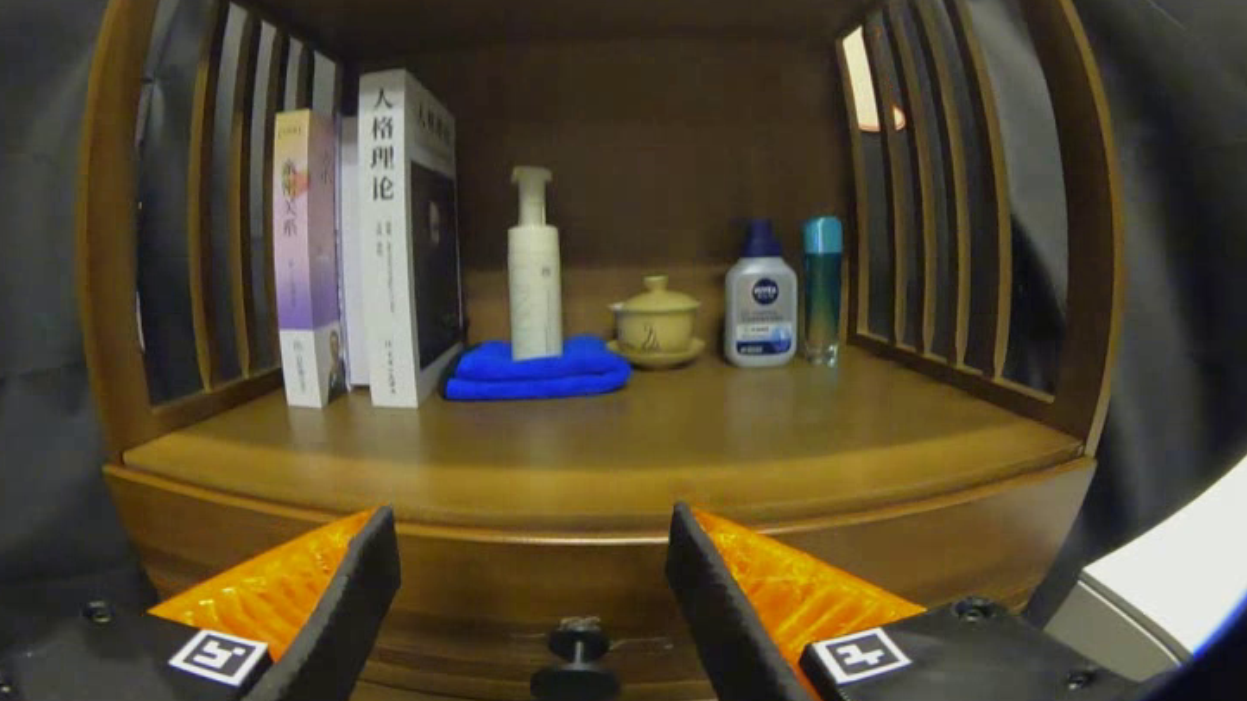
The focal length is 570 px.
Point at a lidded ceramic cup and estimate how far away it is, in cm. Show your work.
Position in the image: (657, 320)
Endpoints: (614, 322), (698, 322)
Span in pixels = 698 - 614 = 84 px
True span: about 7.1 cm
Depth = focal length * true span / span in pixels = 570 * 7.1 / 84 = 48.2 cm
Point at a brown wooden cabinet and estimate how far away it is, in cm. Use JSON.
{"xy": [600, 168], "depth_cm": 54.3}
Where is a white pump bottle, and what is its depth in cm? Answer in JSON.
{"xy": [534, 263], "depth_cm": 45.2}
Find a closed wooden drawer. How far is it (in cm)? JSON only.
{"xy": [531, 582], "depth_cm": 20.4}
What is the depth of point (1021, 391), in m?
0.252
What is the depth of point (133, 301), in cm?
26.9
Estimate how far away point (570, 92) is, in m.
0.538
